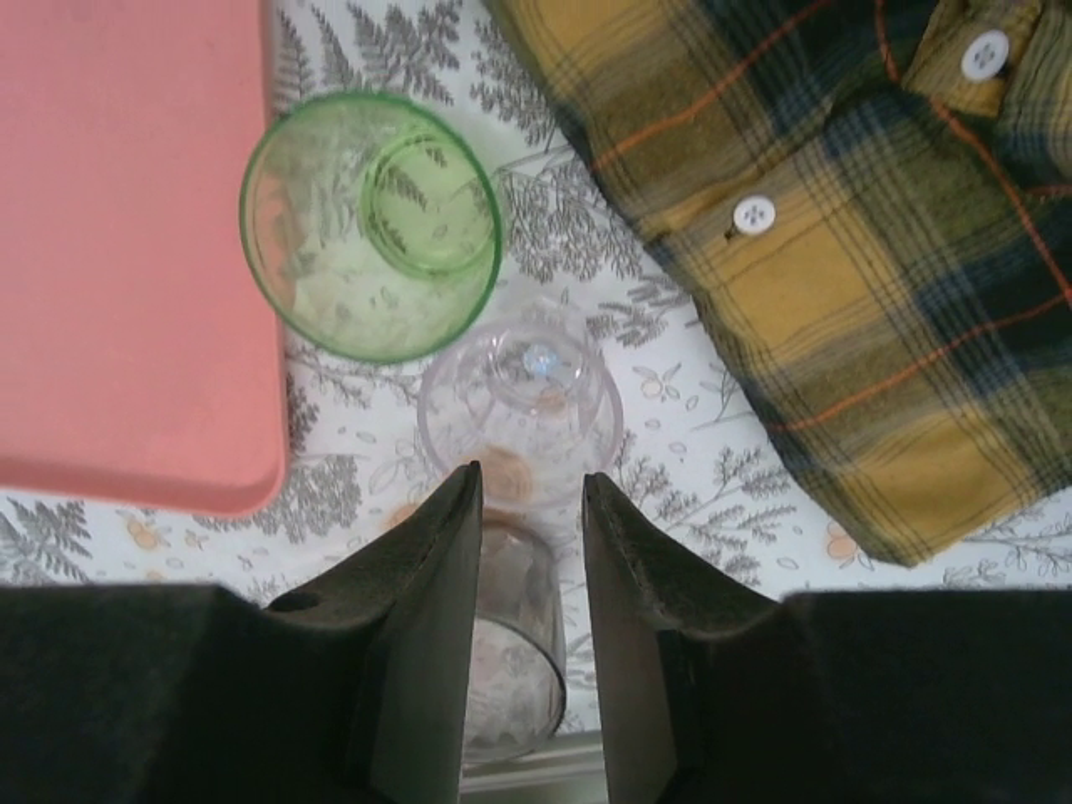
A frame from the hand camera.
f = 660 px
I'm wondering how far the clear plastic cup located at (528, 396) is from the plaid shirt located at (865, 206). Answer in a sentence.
I'd say 13.9 cm.
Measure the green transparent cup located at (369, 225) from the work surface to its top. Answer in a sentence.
Its top is 7.5 cm up.
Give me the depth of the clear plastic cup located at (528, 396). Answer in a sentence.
That's 27.2 cm.
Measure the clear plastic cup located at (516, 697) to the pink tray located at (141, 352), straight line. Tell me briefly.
Approximately 21.3 cm.
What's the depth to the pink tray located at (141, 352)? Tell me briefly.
28.2 cm, roughly.
